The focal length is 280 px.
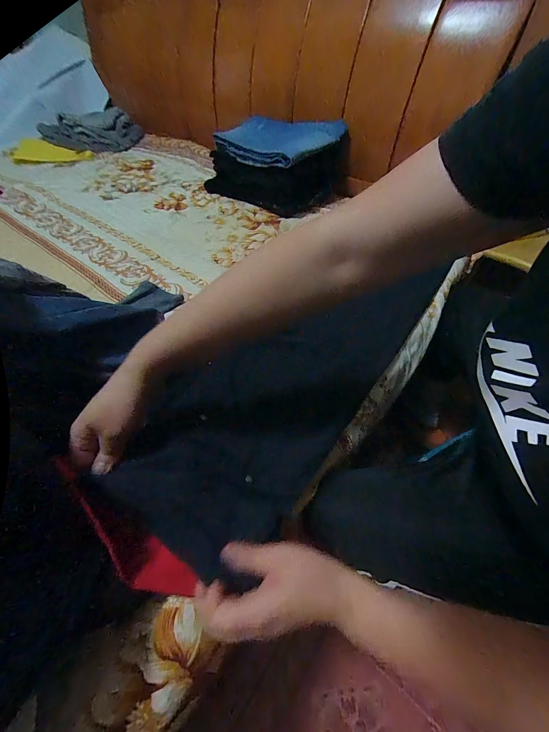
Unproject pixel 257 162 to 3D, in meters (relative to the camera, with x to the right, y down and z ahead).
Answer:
(-0.045, -0.553, 0.754)

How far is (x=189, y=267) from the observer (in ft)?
2.14

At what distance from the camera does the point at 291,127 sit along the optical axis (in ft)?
2.62

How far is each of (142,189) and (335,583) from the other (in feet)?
3.64

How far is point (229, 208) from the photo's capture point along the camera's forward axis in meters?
0.83

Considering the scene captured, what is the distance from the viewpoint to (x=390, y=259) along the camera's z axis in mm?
233

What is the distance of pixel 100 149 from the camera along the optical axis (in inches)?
40.84

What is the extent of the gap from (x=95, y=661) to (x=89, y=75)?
191.9 cm

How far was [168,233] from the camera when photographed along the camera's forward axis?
73.1cm

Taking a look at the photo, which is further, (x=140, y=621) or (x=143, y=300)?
(x=143, y=300)

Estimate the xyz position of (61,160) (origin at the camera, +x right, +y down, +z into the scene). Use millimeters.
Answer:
(-789, -759, 1026)

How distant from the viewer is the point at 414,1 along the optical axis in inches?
26.87

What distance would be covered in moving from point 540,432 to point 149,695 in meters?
0.40

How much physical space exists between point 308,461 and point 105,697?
0.909ft

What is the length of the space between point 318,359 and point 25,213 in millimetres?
907

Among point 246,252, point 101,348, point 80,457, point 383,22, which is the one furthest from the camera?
point 383,22

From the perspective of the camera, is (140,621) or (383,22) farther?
(383,22)

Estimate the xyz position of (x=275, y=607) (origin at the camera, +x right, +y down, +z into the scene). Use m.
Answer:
(0.001, 0.189, 0.217)

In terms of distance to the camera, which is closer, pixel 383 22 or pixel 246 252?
pixel 246 252

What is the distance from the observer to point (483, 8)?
2.104 ft

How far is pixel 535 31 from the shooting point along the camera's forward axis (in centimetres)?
60.1

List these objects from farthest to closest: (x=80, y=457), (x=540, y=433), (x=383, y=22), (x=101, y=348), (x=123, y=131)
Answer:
(x=123, y=131) → (x=383, y=22) → (x=101, y=348) → (x=80, y=457) → (x=540, y=433)

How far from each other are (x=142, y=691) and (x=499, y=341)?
437 millimetres
